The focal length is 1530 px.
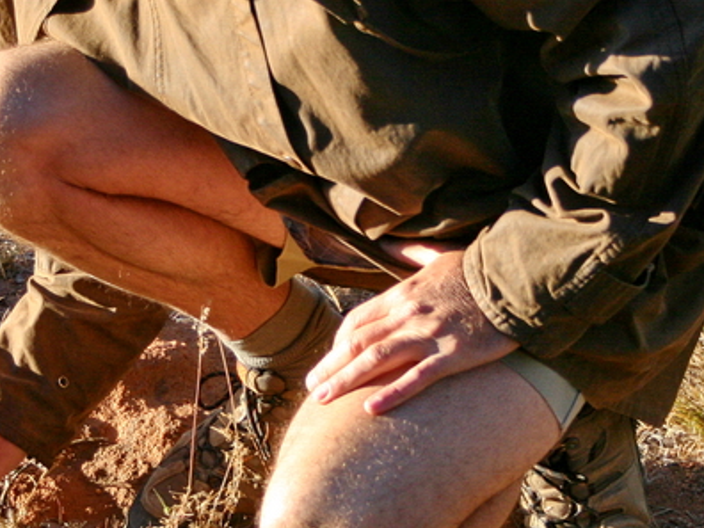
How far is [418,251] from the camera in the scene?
236 cm

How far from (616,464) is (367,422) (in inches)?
24.8

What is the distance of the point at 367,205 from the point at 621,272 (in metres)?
0.43

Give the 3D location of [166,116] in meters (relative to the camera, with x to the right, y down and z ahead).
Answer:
(-0.30, -0.24, 2.49)

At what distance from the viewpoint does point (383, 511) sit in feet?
6.77

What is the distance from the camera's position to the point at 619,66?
1946mm

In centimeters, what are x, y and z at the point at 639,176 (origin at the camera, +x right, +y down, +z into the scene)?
(36, -11, 200)

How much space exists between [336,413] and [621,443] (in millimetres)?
633

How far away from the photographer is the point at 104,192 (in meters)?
2.49

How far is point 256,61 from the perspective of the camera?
7.27ft

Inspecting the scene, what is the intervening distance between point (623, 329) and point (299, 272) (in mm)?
646

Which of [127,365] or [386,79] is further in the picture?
[127,365]

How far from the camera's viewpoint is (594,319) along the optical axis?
2.13 m

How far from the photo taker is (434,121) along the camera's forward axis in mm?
2155

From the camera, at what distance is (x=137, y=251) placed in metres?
2.51

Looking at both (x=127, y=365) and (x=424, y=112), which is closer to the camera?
(x=424, y=112)

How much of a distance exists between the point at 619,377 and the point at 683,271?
0.18 metres

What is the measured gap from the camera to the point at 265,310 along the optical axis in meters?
2.66

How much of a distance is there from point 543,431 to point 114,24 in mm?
918

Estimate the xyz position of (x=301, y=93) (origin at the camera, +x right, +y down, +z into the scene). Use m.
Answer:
(-0.07, -0.25, 2.21)

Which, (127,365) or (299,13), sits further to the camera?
(127,365)
